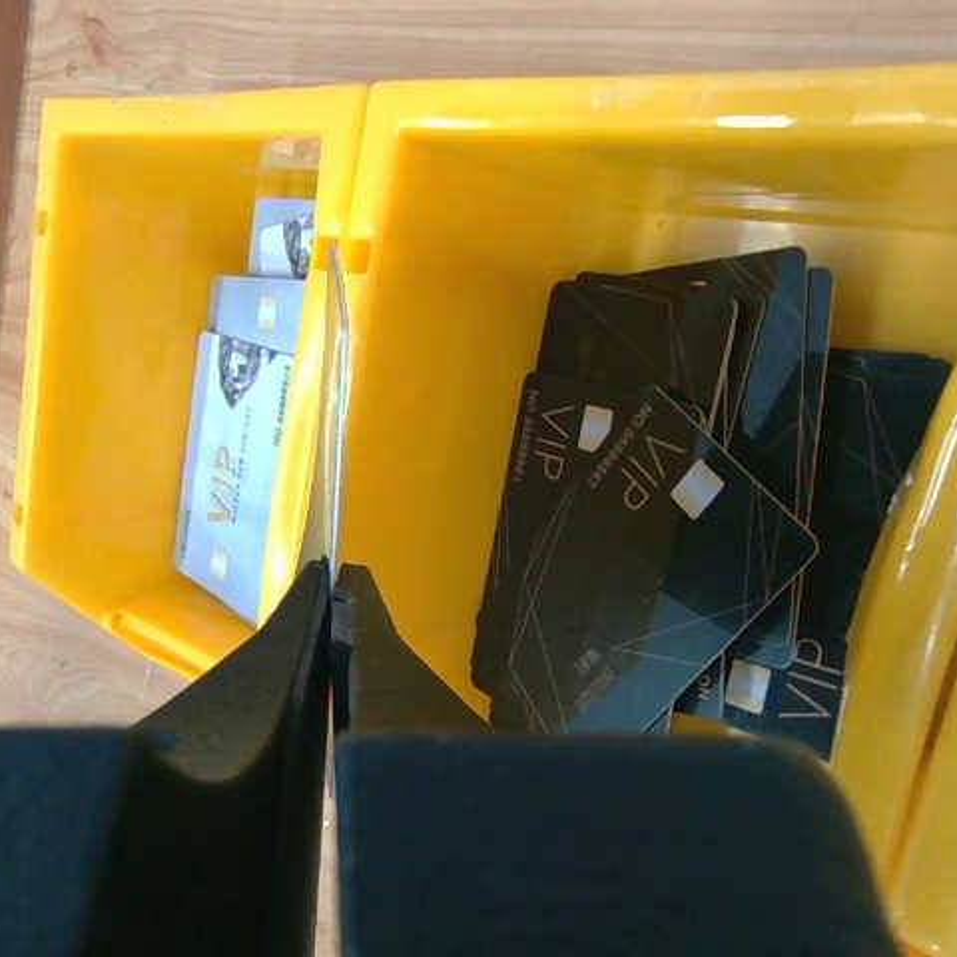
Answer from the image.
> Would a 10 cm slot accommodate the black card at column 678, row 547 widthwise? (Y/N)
Y
